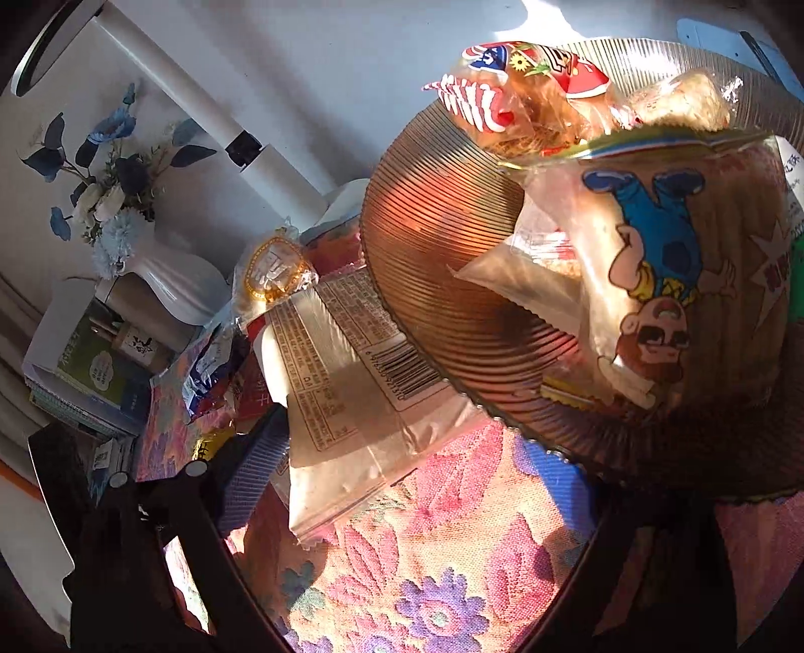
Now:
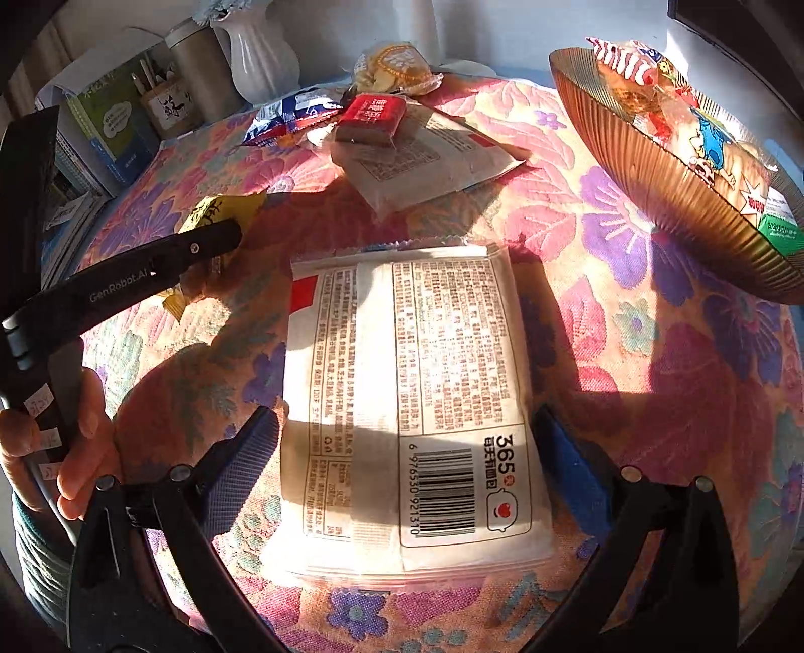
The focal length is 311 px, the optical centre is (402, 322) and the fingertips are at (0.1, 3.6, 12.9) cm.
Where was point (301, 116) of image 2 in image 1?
[210, 387]
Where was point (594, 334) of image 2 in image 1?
[536, 590]
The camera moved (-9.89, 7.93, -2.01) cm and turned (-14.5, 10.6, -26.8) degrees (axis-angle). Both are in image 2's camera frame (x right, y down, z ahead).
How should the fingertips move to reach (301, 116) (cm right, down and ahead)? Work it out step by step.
In image 1: (210, 387)
Lens distortion: too large to triangulate
Estimated depth ≈ 18.2 cm
Right of the camera ≈ -7.4 cm
Down from the camera ≈ -15.0 cm
From the fingertips = (right, down, depth) − fingertips = (-7.4, -15.0, 18.2) − (0.1, 3.6, 12.9) = (-7.5, -18.6, 5.3) cm
Between the fingers? no
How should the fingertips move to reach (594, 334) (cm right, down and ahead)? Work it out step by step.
In image 1: (536, 590)
Lens distortion: too large to triangulate
Estimated depth ≈ 12.2 cm
Right of the camera ≈ 8.8 cm
Down from the camera ≈ 0.6 cm
From the fingertips = (right, down, depth) − fingertips = (8.8, 0.6, 12.2) − (0.1, 3.6, 12.9) = (8.7, -3.0, -0.7) cm
Between the fingers? no
